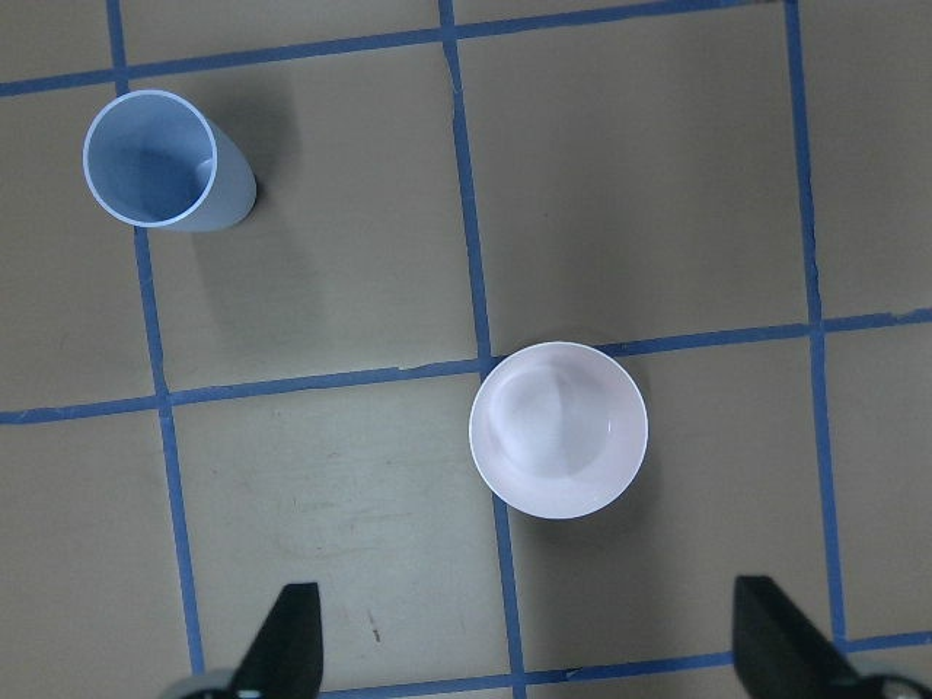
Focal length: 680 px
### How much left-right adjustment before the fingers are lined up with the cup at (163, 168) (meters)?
0.224 left

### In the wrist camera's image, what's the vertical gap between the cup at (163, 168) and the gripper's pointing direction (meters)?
0.148 up

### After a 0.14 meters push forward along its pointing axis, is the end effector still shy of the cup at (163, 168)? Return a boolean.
true

